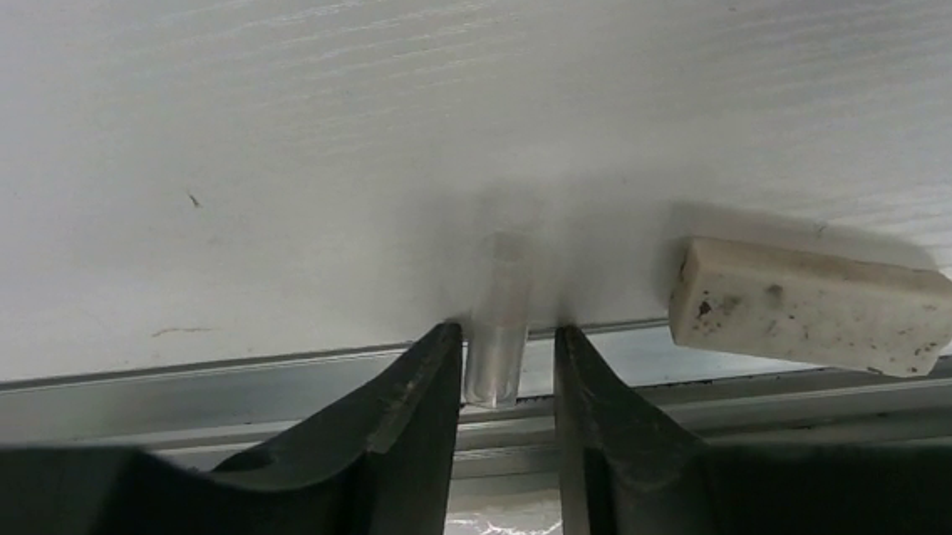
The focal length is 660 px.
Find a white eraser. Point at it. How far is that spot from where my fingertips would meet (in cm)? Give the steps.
Where the fingertips would meet: at (505, 336), depth ≈ 14.9 cm
White eraser: at (750, 301), depth ≈ 12.7 cm
Forward = object depth - fingertip depth = 12.7 - 14.9 = -2.2 cm
Right of the fingertips ≈ 4.8 cm
Down from the fingertips ≈ -0.9 cm
Straight-line distance = √(forward² + right² + down²) = √((-2.2)² + 4.8² + (-0.9)²) = 5.4 cm
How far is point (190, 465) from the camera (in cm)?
17.5
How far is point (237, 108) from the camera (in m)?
0.119
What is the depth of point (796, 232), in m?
0.129
